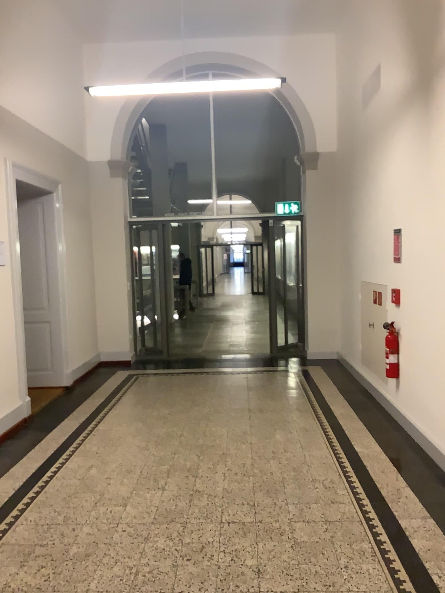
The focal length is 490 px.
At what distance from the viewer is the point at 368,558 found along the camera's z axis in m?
2.47

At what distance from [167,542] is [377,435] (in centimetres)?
215

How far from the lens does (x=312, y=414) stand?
4.68 meters

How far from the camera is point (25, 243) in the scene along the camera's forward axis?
16.3ft

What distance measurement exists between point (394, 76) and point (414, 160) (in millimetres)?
791

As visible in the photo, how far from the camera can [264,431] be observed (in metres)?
4.30

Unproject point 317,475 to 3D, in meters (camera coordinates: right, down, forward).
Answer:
(0.66, 1.27, 3.41)

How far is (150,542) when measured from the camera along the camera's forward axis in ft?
8.78

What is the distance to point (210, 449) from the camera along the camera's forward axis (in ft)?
12.8

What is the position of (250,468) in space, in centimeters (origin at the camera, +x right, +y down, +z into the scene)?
(21, 128, 355)

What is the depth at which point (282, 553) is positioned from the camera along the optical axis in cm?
254

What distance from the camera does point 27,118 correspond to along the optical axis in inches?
188

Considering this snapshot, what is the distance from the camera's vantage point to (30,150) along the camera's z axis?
16.0 ft

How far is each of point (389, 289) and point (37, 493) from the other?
11.0 feet

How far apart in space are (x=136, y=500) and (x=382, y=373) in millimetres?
2724

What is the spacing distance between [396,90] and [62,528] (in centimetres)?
409

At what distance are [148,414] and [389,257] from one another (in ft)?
8.95

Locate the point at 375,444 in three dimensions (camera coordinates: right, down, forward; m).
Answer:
(1.22, 1.22, 3.91)
